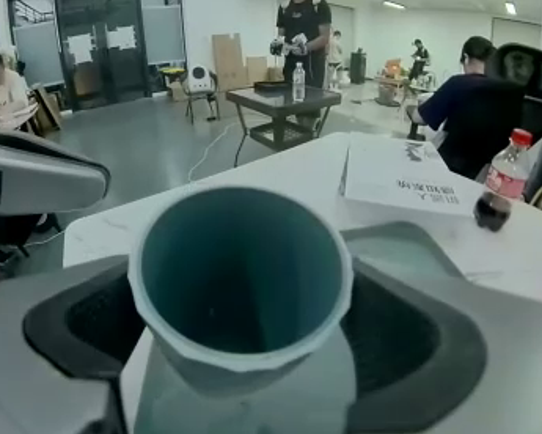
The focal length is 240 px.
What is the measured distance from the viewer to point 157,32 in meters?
3.45

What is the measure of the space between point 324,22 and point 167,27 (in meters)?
4.13

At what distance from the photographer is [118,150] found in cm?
220.2

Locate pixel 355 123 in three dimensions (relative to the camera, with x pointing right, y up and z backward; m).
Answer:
(1.229, 1.255, -3.096)

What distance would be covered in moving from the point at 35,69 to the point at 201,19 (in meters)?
3.53

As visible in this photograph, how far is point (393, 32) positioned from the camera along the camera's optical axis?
4.12 meters

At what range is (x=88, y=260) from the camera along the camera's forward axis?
277 mm

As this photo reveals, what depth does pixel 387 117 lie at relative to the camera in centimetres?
344.8

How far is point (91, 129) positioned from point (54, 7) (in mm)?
2703

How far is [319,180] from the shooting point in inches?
17.66

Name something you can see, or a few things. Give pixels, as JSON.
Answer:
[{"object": "teal cup", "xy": [242, 299]}]

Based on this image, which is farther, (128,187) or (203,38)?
(203,38)

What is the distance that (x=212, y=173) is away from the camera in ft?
6.06

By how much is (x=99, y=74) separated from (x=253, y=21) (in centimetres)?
363.5

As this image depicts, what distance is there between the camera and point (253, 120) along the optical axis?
9.840ft

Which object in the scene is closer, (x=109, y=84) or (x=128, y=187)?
(x=128, y=187)

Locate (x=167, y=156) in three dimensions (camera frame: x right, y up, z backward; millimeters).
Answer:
(-991, 544, -2077)

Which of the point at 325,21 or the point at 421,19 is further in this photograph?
the point at 421,19
